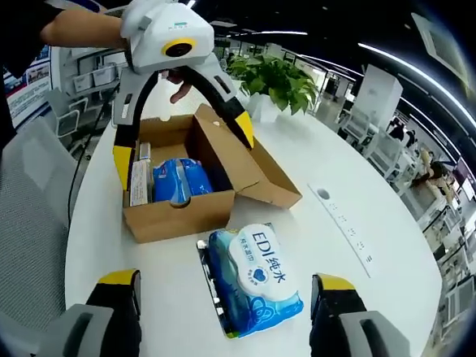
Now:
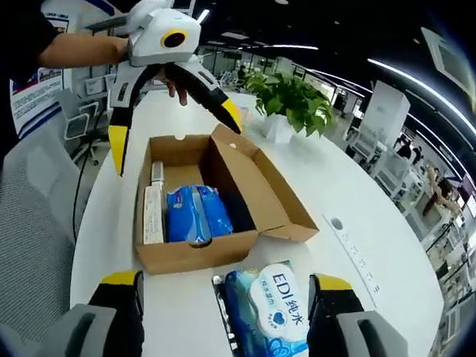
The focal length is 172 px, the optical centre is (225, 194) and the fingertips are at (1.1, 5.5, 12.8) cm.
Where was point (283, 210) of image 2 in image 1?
[262, 173]
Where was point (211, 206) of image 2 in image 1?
[193, 175]
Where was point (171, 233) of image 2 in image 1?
[156, 199]
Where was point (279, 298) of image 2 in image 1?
[259, 255]
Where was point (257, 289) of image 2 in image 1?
[236, 245]
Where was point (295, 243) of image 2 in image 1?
[278, 209]
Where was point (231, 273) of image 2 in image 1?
[213, 234]
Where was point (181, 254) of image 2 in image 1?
[164, 216]
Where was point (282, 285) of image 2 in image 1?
[262, 242]
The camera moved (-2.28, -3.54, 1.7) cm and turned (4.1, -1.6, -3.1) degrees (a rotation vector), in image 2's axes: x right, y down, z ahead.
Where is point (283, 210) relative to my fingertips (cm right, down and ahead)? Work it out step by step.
Match in image 1: (262, 173)
Lens distortion: too large to triangulate
Depth by eye ≈ 36.5 cm
Right of the camera ≈ 12.9 cm
Down from the camera ≈ 3.5 cm
Offset = (right, down, depth) − fingertips = (12.9, 3.5, 36.5) − (1.1, 5.5, 12.8) = (11.8, -2.0, 23.7) cm
Between the fingers? no
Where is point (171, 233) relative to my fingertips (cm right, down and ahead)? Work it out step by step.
Match in image 1: (156, 199)
Lens distortion: too large to triangulate
Depth by eye ≈ 23.8 cm
Right of the camera ≈ -7.9 cm
Down from the camera ≈ 5.8 cm
Offset = (right, down, depth) − fingertips = (-7.9, 5.8, 23.8) − (1.1, 5.5, 12.8) = (-9.0, 0.3, 11.0) cm
Between the fingers? no
